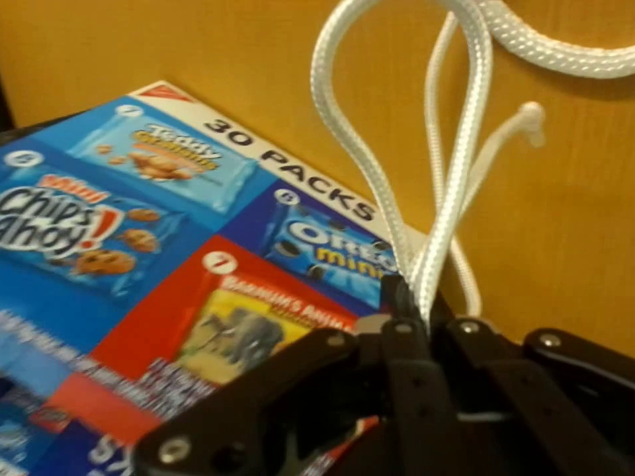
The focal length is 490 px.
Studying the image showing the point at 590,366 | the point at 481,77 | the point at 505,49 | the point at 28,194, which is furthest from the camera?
the point at 505,49

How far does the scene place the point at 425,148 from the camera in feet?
1.029

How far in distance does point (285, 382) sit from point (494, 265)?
0.264m

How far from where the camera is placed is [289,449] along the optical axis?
10.4 cm

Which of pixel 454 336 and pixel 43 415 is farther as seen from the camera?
pixel 43 415

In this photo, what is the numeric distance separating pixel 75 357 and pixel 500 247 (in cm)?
26.1

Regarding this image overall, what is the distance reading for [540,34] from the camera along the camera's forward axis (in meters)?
0.259

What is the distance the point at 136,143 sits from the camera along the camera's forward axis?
0.286 meters

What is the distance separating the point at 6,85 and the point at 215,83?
220 mm

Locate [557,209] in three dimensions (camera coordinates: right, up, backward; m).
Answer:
(0.148, 0.018, -0.299)

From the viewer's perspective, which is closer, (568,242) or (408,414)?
(408,414)

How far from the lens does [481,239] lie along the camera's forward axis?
32.8 centimetres

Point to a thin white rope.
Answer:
(464, 152)

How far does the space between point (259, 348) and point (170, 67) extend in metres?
0.245

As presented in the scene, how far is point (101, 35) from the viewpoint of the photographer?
36.8 cm

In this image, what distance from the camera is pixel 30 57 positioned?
1.336 feet

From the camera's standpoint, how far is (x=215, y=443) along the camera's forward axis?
0.284ft

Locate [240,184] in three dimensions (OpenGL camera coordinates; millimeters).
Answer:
(-46, 32, -291)
